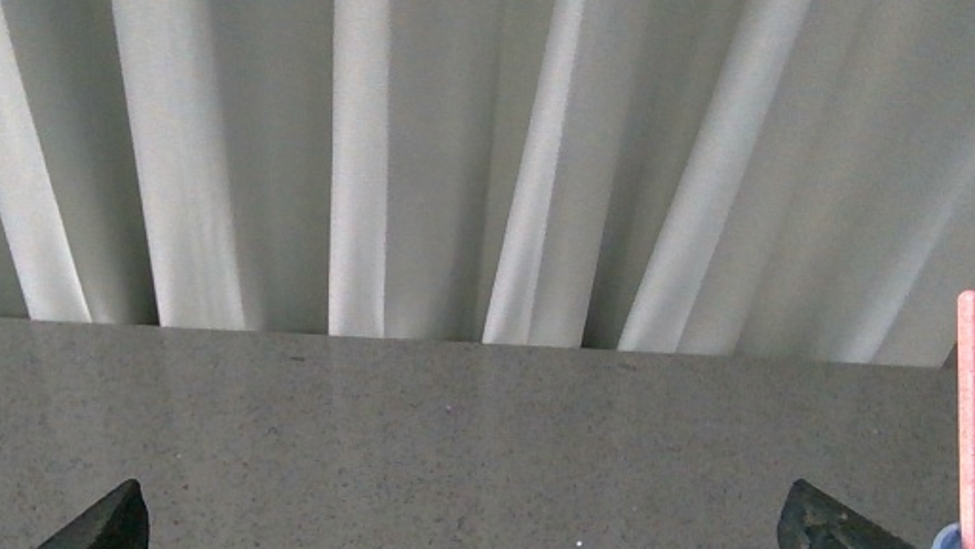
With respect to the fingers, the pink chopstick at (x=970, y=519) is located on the right.
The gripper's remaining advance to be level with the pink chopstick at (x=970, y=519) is 16.0cm.
